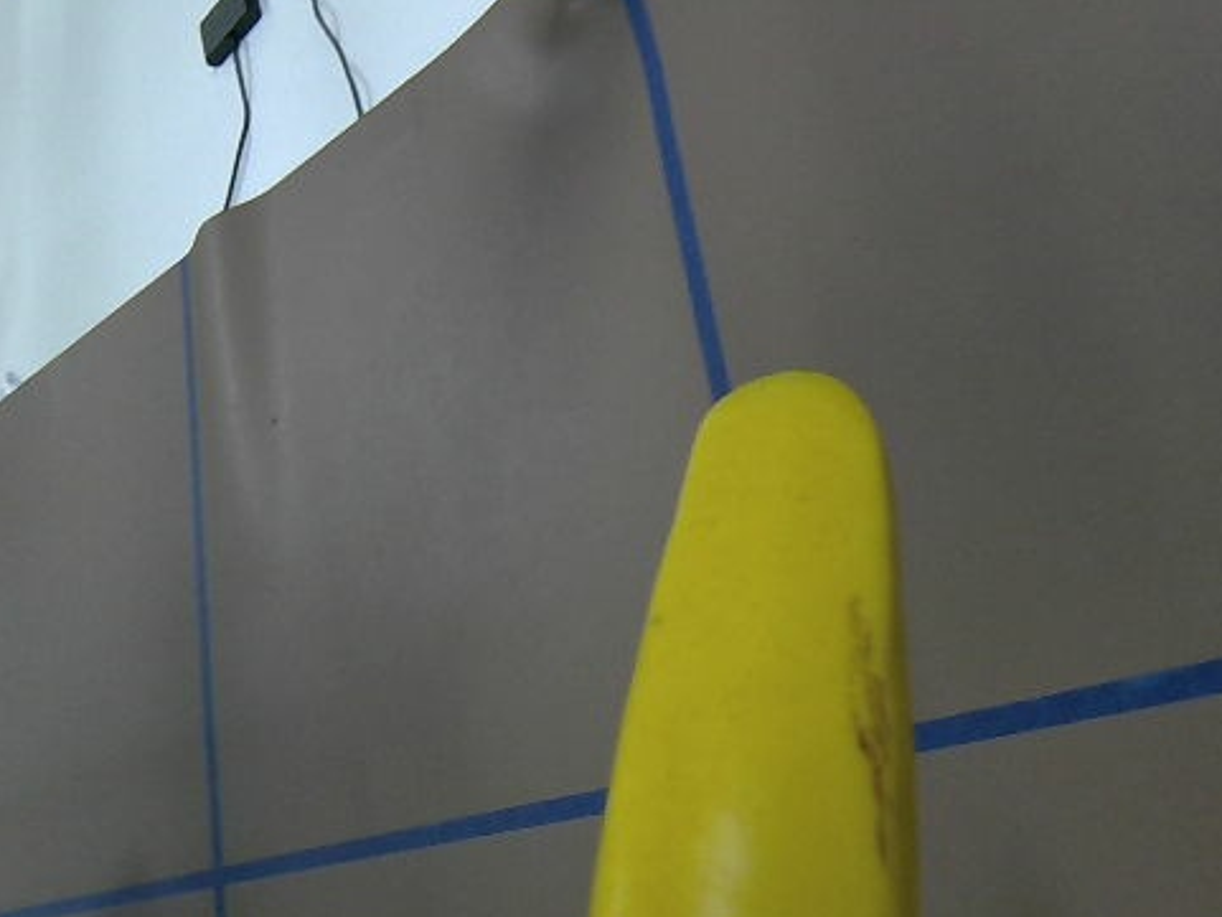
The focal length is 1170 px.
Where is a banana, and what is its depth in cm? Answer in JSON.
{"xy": [758, 877], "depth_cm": 11.7}
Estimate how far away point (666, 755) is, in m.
0.131
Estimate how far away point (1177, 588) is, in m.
0.358
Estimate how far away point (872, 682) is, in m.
0.135
